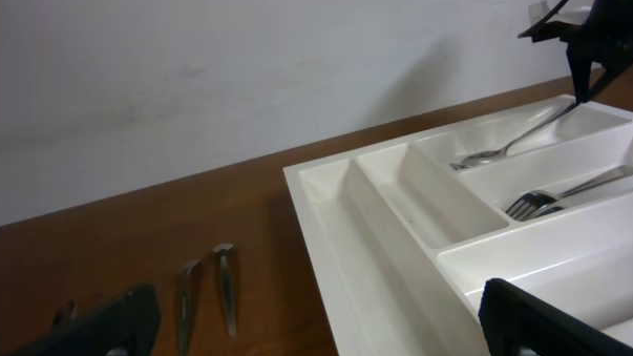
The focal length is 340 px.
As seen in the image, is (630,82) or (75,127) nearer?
(75,127)

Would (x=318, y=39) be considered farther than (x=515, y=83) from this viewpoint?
No

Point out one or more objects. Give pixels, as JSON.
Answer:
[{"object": "container", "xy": [332, 252]}]

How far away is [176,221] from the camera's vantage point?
19.13 inches

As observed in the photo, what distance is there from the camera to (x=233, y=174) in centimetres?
58.2

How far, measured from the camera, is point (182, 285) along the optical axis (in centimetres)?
36.8

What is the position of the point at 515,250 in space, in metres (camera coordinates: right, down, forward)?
(0.168, 0.061, 0.283)

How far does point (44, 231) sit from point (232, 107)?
13.76 inches

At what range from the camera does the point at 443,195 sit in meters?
0.385

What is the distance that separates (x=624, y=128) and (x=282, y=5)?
19.25 inches

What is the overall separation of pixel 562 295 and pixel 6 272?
63.5cm

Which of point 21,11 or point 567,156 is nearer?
point 567,156

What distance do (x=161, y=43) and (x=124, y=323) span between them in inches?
21.08

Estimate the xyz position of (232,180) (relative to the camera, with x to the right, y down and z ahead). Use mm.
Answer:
(-139, 3, 567)

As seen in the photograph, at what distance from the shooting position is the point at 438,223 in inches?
15.02

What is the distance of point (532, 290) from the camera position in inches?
10.96

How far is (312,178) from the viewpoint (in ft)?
1.446

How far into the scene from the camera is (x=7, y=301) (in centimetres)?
40.0
